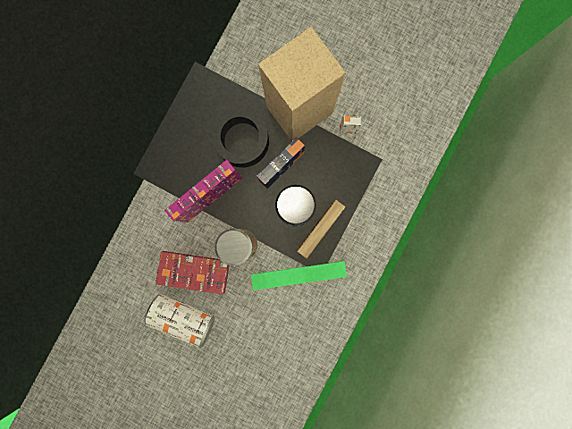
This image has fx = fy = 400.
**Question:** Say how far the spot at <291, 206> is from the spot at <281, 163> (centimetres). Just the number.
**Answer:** 9.5

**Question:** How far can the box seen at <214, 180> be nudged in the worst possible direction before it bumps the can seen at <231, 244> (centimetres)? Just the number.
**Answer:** 7.4

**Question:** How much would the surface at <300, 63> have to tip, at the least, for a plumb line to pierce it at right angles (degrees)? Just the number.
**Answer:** 0

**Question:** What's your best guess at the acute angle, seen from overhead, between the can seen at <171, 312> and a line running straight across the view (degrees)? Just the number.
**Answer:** 22

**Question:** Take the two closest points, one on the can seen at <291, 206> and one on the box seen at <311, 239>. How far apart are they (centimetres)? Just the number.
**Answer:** 1.6

